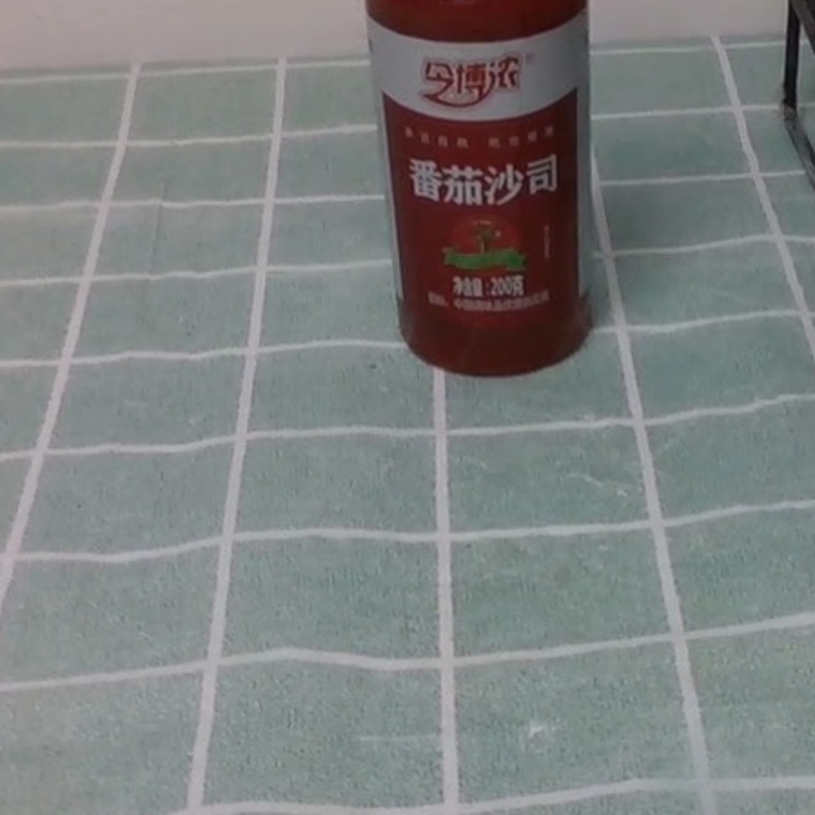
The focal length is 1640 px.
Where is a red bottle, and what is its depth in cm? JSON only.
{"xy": [478, 186], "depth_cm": 37.5}
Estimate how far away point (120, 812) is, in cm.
30.6
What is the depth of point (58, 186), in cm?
48.6
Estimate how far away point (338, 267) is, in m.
0.449
